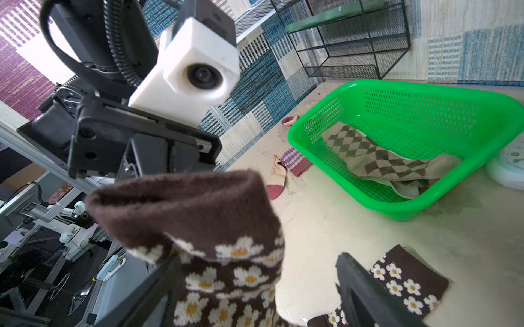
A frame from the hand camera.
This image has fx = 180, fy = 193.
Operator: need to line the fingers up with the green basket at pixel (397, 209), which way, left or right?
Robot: Right
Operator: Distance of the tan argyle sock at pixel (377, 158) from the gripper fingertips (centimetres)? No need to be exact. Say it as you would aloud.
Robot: Forty centimetres
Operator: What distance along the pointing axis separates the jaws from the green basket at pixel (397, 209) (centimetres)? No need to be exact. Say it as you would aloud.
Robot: Fifteen centimetres
